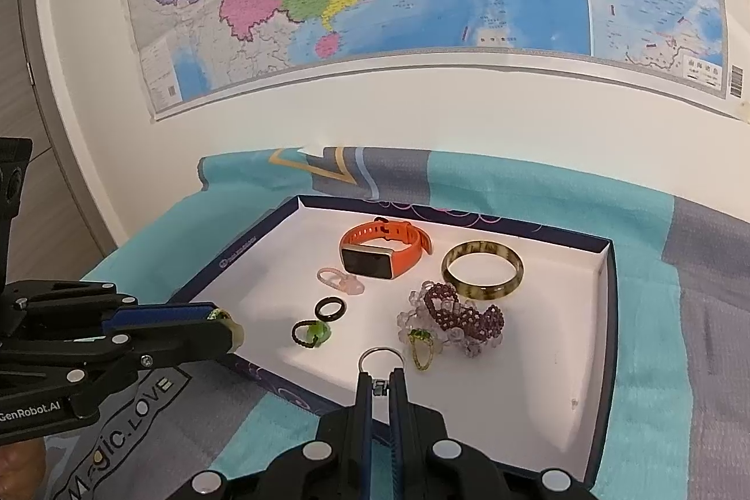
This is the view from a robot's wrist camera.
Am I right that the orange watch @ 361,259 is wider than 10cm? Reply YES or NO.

NO.

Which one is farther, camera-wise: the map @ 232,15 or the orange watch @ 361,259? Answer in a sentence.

From the camera's viewpoint, the farther of the map @ 232,15 and the orange watch @ 361,259 is the map.

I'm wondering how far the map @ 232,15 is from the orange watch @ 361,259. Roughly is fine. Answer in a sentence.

The direct distance between the orange watch @ 361,259 and the map @ 232,15 works out to 16in.

